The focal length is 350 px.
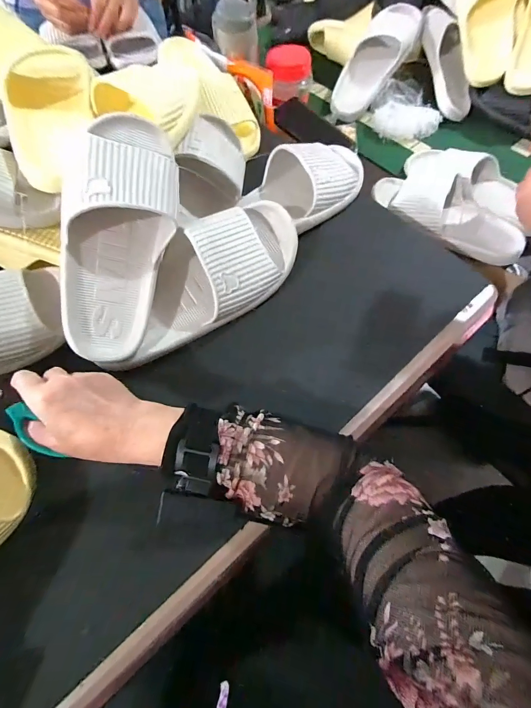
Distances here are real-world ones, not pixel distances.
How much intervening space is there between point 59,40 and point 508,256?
930 millimetres

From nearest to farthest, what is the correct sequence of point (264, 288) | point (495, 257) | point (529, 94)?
point (264, 288) → point (495, 257) → point (529, 94)

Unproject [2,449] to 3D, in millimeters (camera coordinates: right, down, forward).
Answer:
(-247, 89, 325)

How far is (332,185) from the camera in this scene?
1.593 ft

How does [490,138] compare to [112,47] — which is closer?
[112,47]

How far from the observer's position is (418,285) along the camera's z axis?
0.444 meters

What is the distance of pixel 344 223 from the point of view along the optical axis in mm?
492

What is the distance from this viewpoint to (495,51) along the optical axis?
722 mm

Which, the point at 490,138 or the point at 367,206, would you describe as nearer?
the point at 367,206

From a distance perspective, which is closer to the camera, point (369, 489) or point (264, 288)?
point (369, 489)

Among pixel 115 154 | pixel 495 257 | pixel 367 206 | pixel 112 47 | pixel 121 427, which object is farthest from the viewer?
pixel 112 47

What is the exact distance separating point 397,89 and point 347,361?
27.90 inches

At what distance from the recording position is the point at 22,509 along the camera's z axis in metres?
0.326

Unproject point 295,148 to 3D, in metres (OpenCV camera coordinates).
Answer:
(0.042, -0.289, 0.487)

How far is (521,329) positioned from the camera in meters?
0.637

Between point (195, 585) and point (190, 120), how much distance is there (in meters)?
0.521

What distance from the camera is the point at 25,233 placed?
400 mm

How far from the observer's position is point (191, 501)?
0.329 m

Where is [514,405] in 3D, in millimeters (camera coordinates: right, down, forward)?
(467, 96, 650)

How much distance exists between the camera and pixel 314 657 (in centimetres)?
34.6

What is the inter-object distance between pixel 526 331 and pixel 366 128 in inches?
21.32

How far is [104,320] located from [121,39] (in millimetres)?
638

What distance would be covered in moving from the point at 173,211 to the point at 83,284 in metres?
0.119
